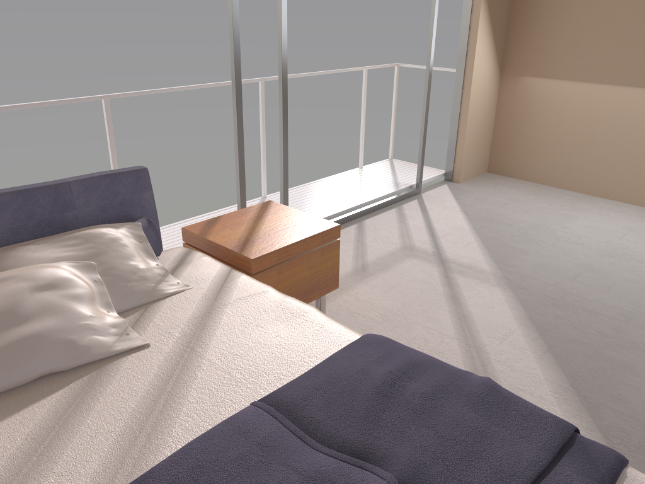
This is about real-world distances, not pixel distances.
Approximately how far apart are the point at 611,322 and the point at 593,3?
10.2ft

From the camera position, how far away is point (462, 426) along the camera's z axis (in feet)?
5.02

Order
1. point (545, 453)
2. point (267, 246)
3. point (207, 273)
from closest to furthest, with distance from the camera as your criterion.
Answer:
point (545, 453) → point (207, 273) → point (267, 246)

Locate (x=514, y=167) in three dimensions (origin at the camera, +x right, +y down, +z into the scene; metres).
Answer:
(1.99, -0.77, 5.78)

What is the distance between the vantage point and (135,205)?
258 cm

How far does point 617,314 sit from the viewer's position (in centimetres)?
329

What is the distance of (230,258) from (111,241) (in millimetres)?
601

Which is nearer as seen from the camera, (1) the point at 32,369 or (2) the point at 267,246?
(1) the point at 32,369

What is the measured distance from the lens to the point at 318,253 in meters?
2.92

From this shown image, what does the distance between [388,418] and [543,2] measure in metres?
4.85

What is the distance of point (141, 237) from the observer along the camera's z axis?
7.91 ft

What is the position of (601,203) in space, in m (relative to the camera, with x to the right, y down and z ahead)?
(2.56, -0.35, 5.12)

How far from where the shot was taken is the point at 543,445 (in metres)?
1.48

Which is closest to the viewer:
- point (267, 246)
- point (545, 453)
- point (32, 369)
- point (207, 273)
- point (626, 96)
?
point (545, 453)

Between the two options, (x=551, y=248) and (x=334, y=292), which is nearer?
(x=334, y=292)

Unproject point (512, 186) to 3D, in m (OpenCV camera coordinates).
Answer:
(1.89, -0.55, 5.55)

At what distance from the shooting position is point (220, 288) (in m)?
2.30

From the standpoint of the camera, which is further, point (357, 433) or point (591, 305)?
point (591, 305)

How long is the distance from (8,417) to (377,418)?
1.04 meters

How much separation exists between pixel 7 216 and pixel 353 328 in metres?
1.77

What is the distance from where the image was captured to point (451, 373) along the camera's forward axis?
175 cm

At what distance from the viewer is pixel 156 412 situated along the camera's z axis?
1.61m

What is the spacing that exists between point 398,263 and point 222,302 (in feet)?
6.28
